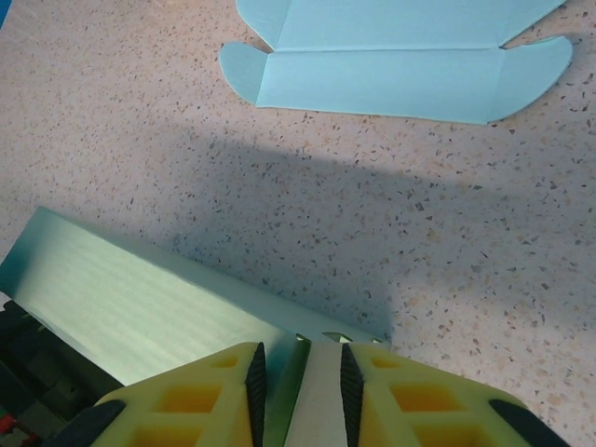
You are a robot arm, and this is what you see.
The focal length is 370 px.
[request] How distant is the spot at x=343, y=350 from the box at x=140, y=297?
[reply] about 6.7cm
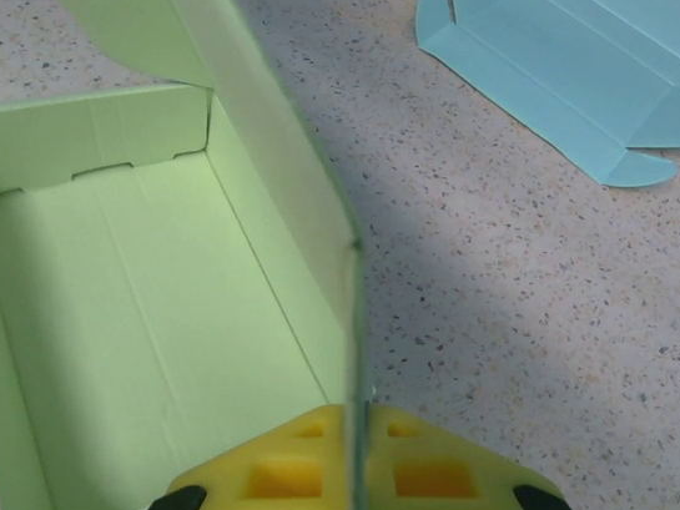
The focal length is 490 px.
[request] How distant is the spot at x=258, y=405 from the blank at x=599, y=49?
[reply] about 35.4cm
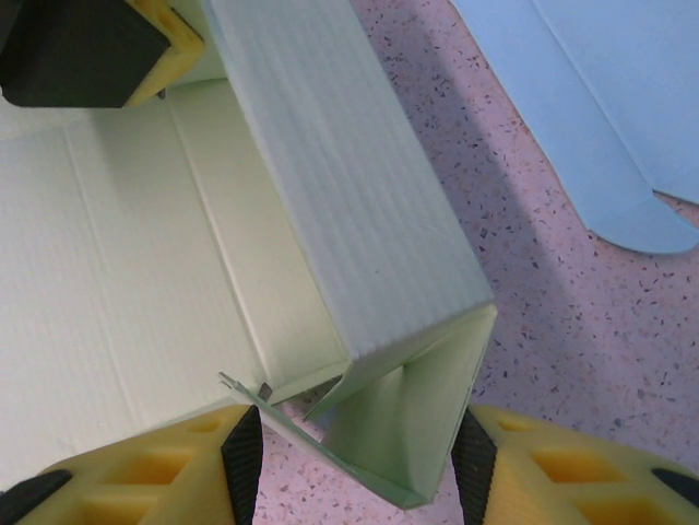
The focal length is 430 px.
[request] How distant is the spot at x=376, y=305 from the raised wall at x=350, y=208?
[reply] about 2.0cm
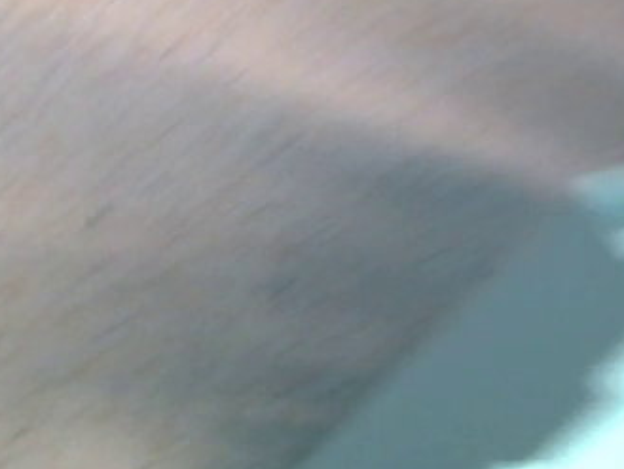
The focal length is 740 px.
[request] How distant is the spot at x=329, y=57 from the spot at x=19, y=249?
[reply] about 17.3cm
